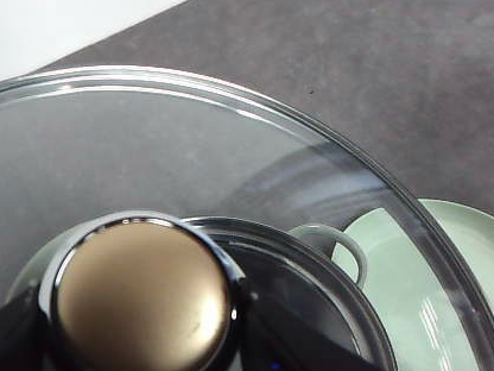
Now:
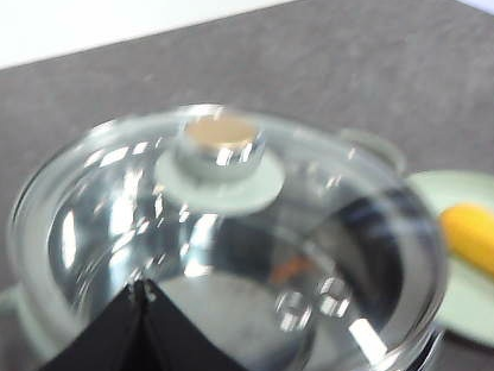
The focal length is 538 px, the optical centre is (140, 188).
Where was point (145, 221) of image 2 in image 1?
hidden
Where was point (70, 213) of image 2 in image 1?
hidden
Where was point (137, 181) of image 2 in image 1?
hidden
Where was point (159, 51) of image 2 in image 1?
[129, 55]
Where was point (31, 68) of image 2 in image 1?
hidden
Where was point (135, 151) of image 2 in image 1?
hidden
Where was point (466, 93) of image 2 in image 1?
[429, 82]
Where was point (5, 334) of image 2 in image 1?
out of view
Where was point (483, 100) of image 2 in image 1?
[445, 89]
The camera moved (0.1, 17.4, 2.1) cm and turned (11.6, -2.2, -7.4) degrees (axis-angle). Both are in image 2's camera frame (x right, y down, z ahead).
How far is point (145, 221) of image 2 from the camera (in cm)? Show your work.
In image 1: hidden, so can't triangulate
Depth ≈ 37.8 cm
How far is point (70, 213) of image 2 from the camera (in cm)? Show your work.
In image 1: hidden, so can't triangulate
Depth ≈ 35.3 cm
